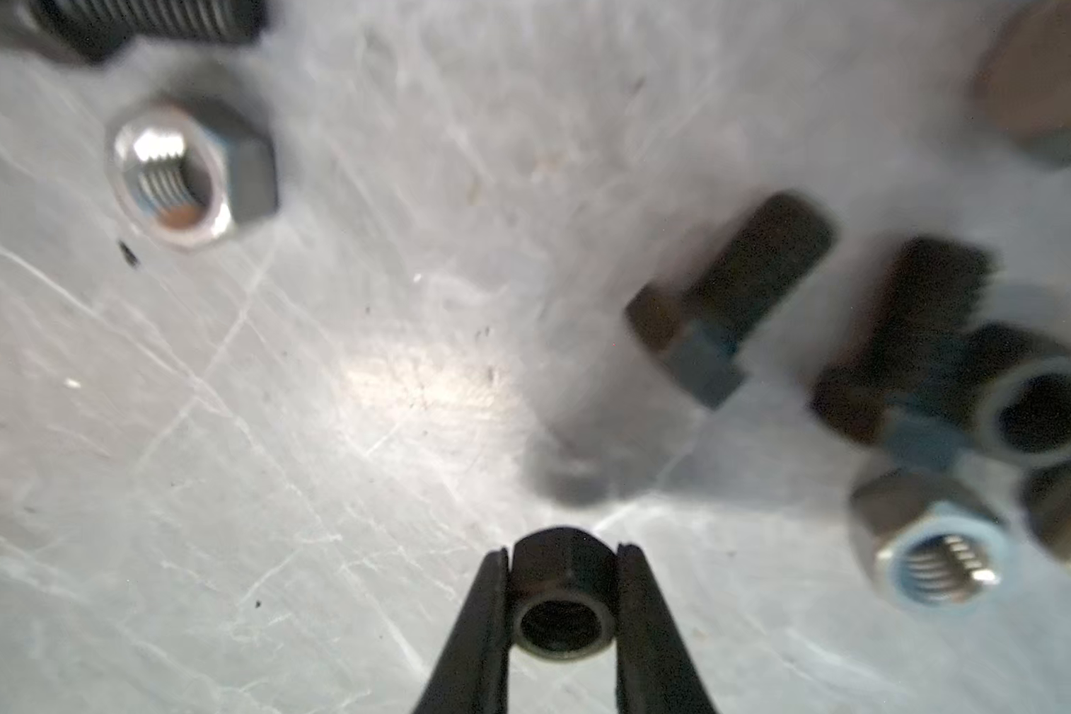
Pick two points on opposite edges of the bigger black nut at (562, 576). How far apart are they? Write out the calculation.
True span ≈ 2.4 cm
Opposite edges: (562, 526), (562, 660)
Span in pixels = 660 - 526 = 134 px
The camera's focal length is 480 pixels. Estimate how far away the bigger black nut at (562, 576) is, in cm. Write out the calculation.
Distance from the camera = focal length · true span / span in pixels = 480 · 2.4 / 134 = 8.6 cm
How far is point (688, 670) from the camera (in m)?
0.064
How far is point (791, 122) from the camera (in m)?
0.081
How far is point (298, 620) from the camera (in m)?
0.134
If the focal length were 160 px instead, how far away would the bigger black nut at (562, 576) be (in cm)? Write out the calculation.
Distance from the camera = focal length · true span / span in pixels = 160 · 2.4 / 134 = 2.9 cm
